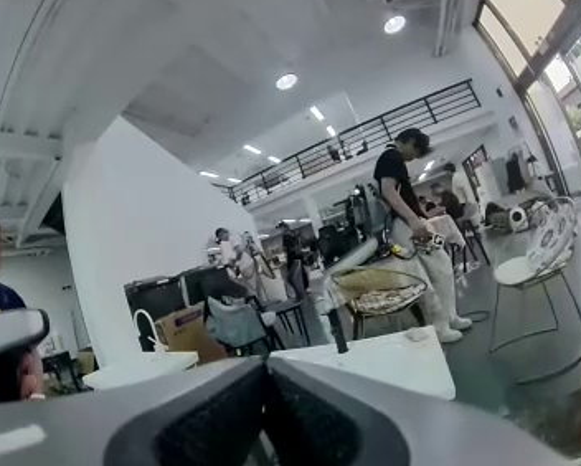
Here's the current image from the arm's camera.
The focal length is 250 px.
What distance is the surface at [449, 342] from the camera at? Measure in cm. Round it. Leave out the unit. 149
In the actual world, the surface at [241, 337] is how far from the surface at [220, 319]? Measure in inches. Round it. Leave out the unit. 9
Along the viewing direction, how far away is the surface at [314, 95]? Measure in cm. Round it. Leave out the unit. 655
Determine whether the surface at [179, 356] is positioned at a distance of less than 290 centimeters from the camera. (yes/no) yes
